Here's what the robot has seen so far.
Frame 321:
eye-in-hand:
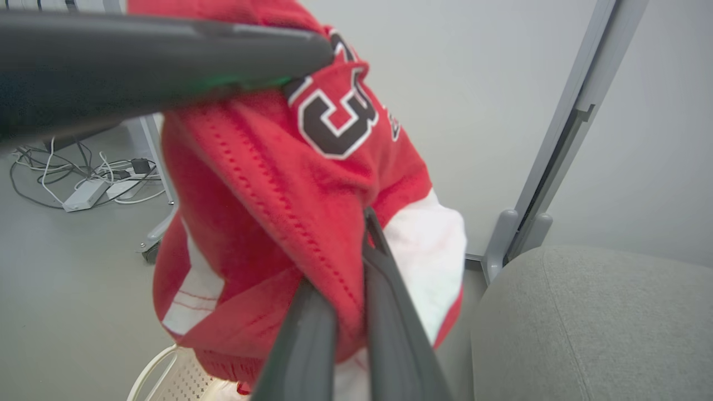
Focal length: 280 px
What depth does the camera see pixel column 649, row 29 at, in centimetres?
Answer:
around 41.2 cm
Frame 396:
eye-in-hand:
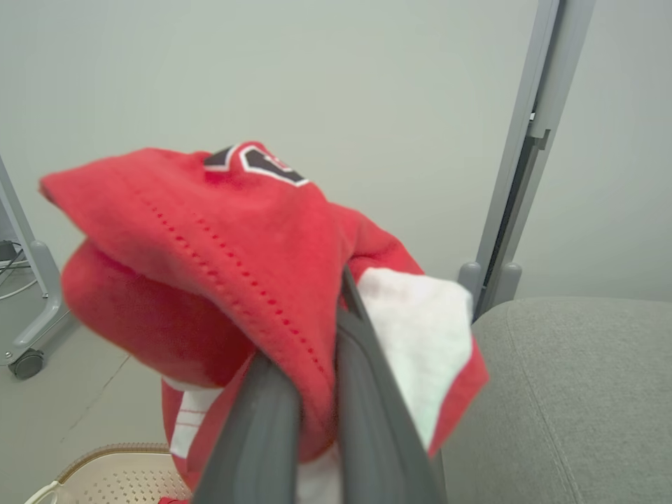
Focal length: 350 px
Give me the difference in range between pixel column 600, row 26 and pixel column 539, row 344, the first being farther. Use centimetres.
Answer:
around 10.8 cm
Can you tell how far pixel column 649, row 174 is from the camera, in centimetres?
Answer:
around 57.3 cm
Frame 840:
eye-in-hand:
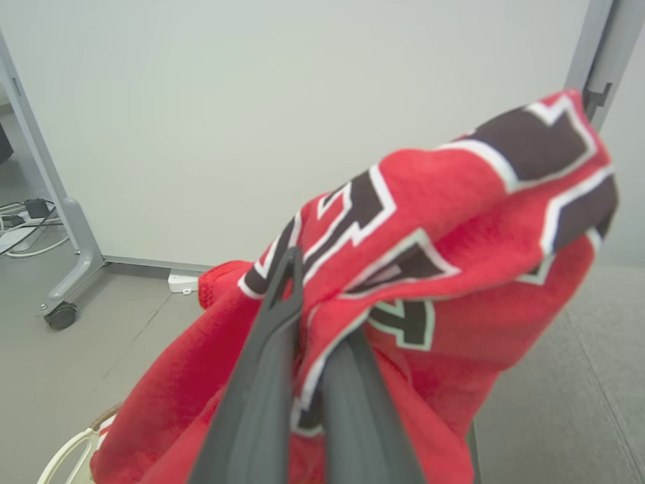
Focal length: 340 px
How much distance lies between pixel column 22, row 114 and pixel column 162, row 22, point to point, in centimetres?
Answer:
around 37.7 cm
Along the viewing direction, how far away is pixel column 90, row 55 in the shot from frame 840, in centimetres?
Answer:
around 56.1 cm
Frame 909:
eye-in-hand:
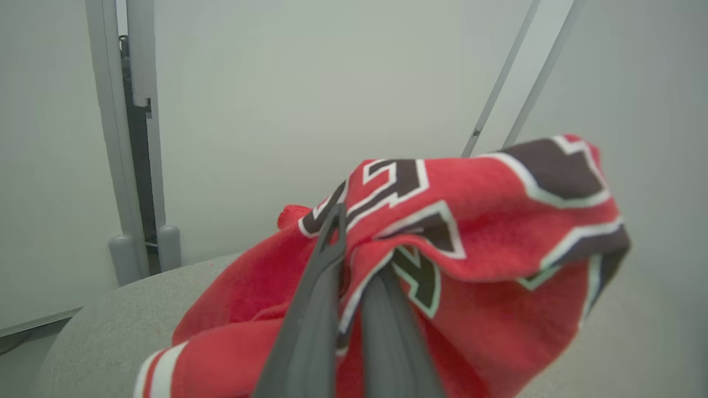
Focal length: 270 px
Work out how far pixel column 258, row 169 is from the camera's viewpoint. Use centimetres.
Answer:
around 60.3 cm
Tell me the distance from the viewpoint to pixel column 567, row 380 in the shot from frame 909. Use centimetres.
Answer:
around 33.0 cm
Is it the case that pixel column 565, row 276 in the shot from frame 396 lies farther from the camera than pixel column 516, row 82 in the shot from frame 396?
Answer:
yes
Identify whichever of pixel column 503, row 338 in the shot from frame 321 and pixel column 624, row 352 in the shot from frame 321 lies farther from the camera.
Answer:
pixel column 503, row 338 in the shot from frame 321
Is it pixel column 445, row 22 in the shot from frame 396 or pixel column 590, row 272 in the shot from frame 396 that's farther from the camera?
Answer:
pixel column 590, row 272 in the shot from frame 396
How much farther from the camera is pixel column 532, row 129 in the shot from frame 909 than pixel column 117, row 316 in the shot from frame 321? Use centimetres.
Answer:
33.4 cm
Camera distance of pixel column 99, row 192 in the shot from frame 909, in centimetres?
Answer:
around 43.8 cm
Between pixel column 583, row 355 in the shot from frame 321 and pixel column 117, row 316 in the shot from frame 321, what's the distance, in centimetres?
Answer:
around 88.8 cm
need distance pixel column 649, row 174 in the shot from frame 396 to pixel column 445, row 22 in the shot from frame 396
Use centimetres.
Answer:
around 43.3 cm
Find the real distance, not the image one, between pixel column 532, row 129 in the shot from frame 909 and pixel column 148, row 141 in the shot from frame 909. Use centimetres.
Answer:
around 112.9 cm
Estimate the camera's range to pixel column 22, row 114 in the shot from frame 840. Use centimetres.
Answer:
around 63.6 cm
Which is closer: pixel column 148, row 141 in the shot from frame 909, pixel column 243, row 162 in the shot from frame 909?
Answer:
pixel column 148, row 141 in the shot from frame 909
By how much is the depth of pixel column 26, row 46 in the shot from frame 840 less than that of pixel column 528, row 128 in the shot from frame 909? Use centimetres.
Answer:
40.7 cm
